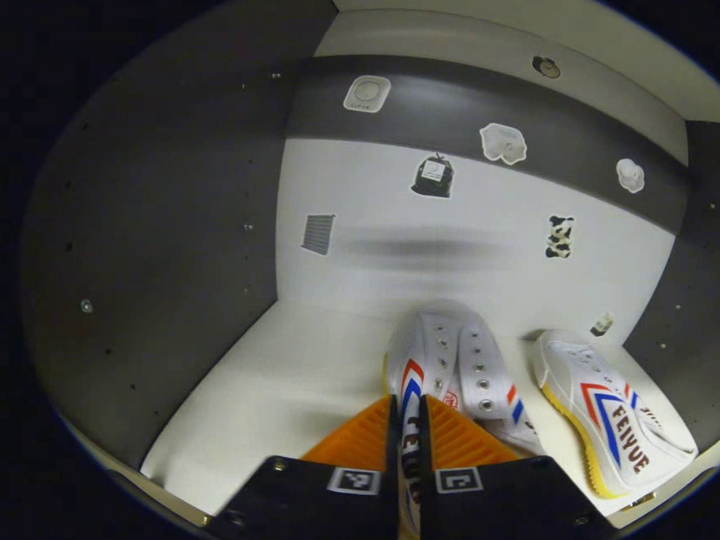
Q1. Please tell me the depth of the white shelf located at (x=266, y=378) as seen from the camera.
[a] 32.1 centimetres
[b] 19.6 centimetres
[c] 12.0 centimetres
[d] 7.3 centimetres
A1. b

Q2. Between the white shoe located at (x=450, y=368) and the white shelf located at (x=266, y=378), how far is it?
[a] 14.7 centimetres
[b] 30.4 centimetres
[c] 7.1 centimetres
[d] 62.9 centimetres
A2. a

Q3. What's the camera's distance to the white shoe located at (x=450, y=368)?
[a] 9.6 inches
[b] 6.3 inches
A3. b

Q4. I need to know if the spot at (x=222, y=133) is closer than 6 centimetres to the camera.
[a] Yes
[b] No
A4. b

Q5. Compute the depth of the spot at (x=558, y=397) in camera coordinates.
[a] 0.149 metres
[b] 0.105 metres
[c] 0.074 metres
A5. a

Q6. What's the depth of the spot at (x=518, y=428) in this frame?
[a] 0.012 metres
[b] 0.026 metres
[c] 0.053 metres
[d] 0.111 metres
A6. d

